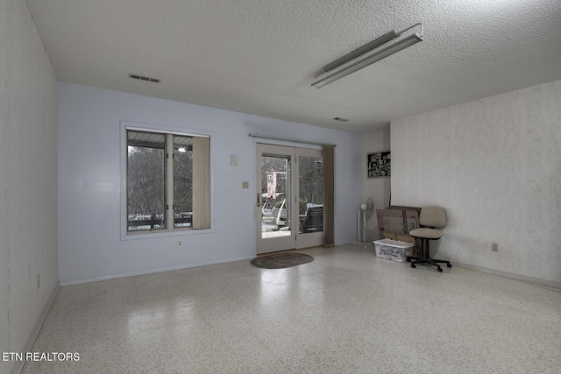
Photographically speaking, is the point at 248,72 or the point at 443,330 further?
the point at 248,72

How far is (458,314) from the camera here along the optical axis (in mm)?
2799

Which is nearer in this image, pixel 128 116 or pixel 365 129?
pixel 128 116

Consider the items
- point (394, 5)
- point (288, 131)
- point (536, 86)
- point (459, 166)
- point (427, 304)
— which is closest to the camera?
point (394, 5)

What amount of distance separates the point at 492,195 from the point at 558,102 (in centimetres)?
143

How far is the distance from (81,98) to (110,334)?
307 centimetres

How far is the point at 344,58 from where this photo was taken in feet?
9.75

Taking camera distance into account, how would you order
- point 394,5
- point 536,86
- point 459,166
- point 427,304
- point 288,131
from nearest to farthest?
point 394,5
point 427,304
point 536,86
point 459,166
point 288,131

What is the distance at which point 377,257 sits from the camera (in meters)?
5.27

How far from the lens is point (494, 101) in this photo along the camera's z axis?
4230 millimetres

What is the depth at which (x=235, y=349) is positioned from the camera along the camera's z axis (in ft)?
7.16

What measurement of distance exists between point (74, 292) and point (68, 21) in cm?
296

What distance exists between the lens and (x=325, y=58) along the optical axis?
3.04 meters

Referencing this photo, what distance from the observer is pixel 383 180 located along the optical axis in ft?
21.2

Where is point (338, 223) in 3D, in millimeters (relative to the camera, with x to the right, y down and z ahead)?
(1347, 851, 6535)

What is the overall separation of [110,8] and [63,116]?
84.6 inches

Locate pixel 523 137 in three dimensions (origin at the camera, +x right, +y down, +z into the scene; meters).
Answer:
(3.40, -0.70, 3.95)

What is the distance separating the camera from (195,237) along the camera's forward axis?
4602 mm

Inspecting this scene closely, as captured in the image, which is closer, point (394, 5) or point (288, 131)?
point (394, 5)

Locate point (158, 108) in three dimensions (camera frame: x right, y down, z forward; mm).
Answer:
(-1882, -1214, 4352)

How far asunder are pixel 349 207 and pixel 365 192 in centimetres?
58

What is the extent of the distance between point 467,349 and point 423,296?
44.5 inches

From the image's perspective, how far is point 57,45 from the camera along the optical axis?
2789 mm
